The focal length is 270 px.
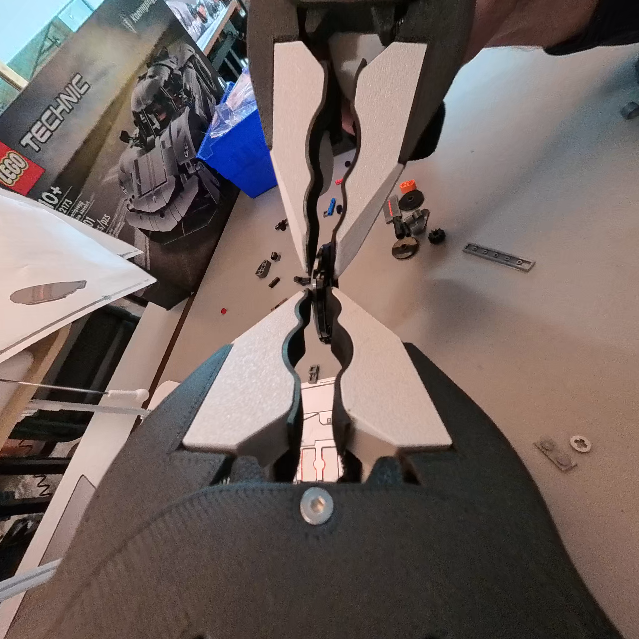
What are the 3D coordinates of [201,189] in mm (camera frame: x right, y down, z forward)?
(-201, -221, 457)

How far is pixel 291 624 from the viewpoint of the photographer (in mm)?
37

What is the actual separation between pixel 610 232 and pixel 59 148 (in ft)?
1.741

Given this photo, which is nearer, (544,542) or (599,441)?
(544,542)

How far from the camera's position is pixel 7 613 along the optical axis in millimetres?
367

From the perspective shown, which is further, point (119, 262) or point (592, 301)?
point (119, 262)

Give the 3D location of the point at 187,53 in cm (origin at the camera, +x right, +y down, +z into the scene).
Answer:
(-21.3, -42.9, 43.3)

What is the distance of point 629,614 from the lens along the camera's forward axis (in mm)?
111

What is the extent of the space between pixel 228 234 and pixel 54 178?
0.218 metres

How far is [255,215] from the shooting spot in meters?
0.445

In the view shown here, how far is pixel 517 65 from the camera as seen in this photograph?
264 millimetres

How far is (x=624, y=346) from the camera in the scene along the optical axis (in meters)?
0.144

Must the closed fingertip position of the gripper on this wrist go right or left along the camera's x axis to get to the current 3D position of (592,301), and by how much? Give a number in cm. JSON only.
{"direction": "right", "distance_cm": 16.2}

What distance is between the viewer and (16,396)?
0.188 m

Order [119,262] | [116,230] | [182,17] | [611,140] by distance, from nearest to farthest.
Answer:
[611,140]
[119,262]
[116,230]
[182,17]

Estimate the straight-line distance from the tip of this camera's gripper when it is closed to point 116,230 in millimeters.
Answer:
362

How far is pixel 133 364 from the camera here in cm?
46.7

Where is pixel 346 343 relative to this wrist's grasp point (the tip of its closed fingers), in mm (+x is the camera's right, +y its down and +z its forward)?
(10, 24, -55)

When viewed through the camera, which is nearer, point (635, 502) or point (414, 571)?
point (414, 571)

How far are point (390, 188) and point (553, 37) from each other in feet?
0.532

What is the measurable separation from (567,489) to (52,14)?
8.623 meters

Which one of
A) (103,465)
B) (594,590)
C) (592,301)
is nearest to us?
(594,590)

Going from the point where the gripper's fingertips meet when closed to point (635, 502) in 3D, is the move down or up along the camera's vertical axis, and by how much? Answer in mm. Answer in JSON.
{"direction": "down", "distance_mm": 98}

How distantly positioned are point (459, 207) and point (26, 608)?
697 mm

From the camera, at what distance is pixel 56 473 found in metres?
1.464

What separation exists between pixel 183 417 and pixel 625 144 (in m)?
0.306

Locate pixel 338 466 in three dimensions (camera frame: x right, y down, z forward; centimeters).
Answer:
(1.4, 10.9, 19.9)
